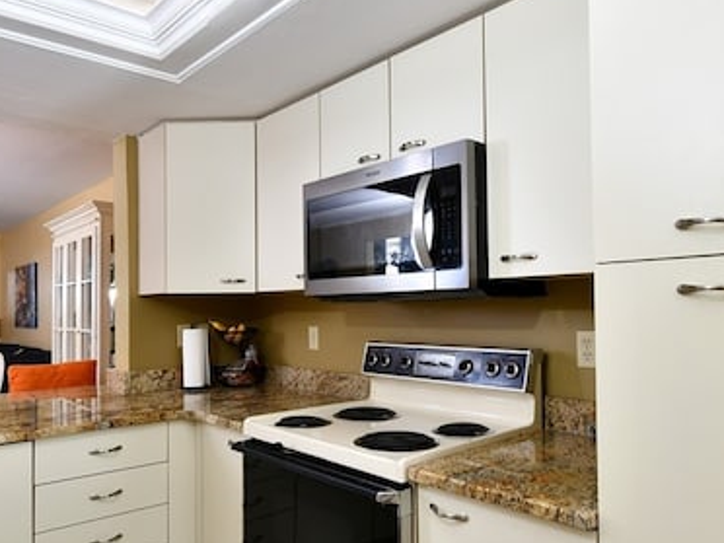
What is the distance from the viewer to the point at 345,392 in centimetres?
256

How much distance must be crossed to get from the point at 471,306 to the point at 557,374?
1.31 feet

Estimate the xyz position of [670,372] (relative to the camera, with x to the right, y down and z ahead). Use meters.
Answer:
(0.54, 0.18, 1.07)

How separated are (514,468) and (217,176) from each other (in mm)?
1837

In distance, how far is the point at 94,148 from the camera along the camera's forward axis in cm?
407

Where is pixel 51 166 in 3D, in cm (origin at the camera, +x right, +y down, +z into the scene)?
(-237, -79, 454)

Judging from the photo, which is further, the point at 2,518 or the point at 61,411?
the point at 61,411

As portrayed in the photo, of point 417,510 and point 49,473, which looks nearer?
point 417,510

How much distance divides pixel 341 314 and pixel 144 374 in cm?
103

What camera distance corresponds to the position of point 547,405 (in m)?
1.87

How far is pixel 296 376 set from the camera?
2.82 meters

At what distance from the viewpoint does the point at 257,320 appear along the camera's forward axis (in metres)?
3.14

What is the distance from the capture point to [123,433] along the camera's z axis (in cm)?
210

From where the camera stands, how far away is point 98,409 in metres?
2.26

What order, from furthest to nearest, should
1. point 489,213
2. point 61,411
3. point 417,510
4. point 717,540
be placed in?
1. point 61,411
2. point 489,213
3. point 417,510
4. point 717,540

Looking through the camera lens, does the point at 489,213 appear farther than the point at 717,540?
Yes

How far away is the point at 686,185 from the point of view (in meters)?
1.09

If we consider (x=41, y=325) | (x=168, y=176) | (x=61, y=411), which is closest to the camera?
(x=61, y=411)

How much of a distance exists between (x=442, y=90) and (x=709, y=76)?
907 millimetres

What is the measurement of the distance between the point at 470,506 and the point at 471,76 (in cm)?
120

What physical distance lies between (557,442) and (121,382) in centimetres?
206

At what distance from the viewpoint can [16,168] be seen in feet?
15.1

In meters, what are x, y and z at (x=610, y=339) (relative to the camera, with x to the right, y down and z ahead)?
(0.47, 0.13, 1.15)
